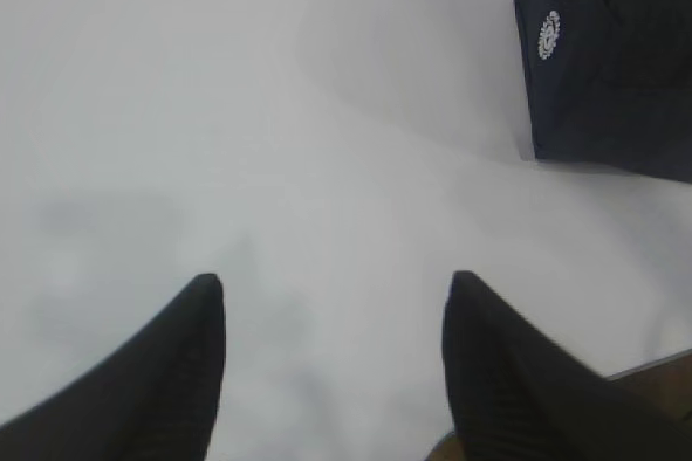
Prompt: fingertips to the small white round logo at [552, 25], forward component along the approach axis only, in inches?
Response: 13.3 in or so.

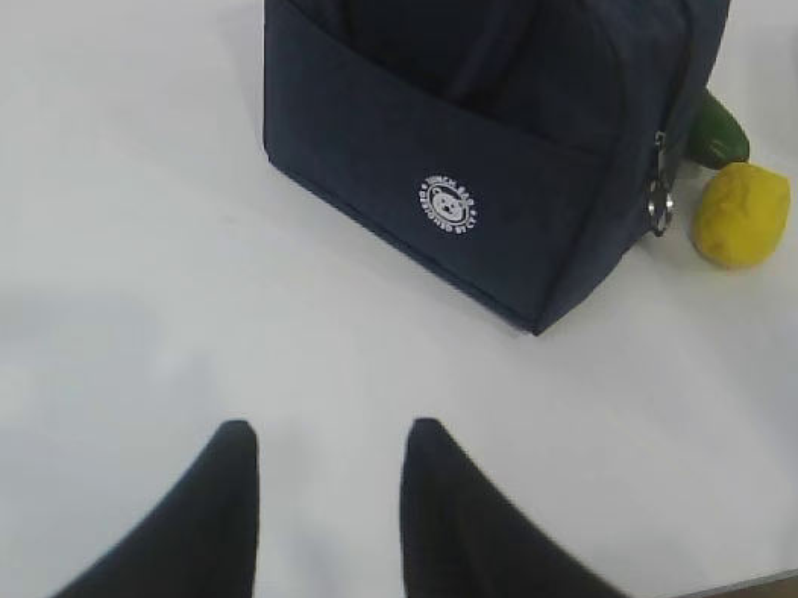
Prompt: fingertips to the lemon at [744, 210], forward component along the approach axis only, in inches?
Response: 11.3 in or so.

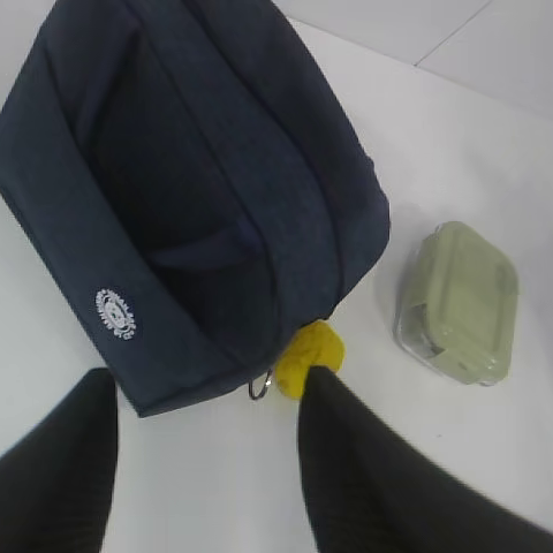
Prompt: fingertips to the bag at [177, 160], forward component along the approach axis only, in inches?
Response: 6.2 in or so.

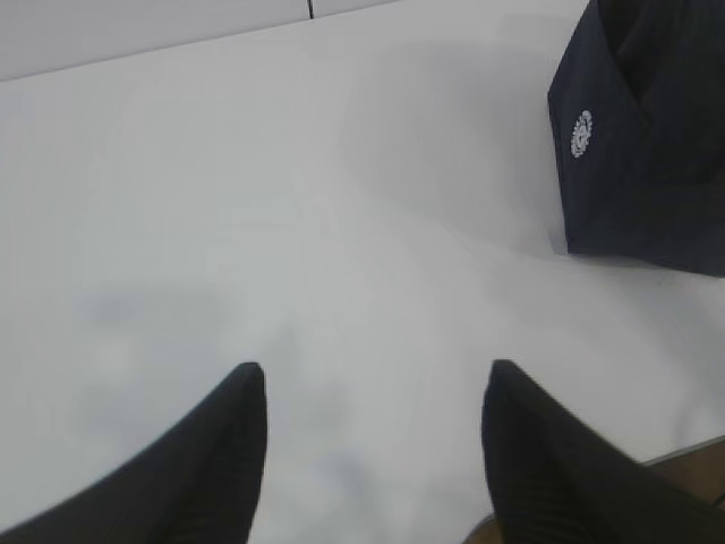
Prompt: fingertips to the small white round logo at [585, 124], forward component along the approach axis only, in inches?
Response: 13.3 in or so.

